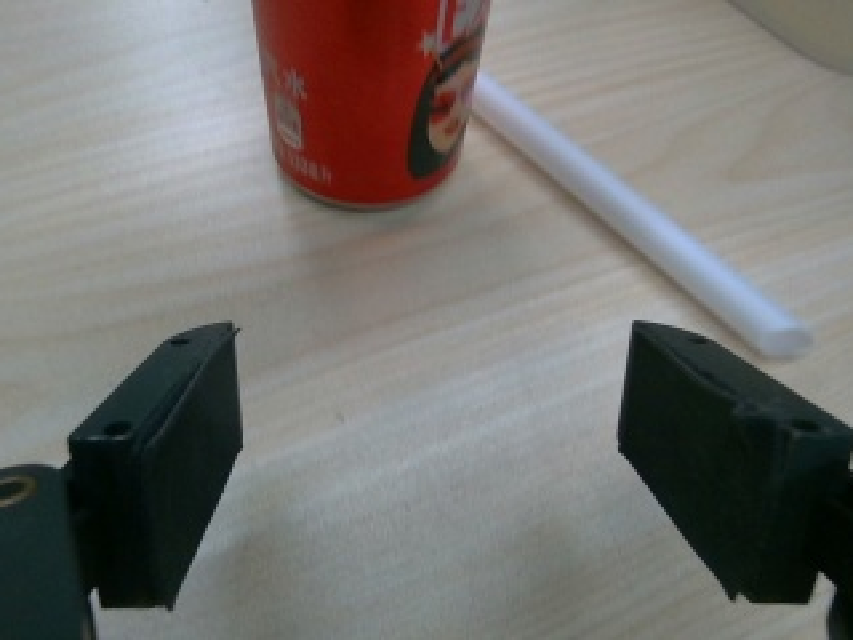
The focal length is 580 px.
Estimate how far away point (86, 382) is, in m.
0.130
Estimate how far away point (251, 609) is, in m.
0.107
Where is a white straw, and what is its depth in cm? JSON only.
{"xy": [761, 321], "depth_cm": 14.5}
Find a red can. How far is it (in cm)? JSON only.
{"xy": [366, 60], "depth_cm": 12.6}
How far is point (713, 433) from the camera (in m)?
0.075
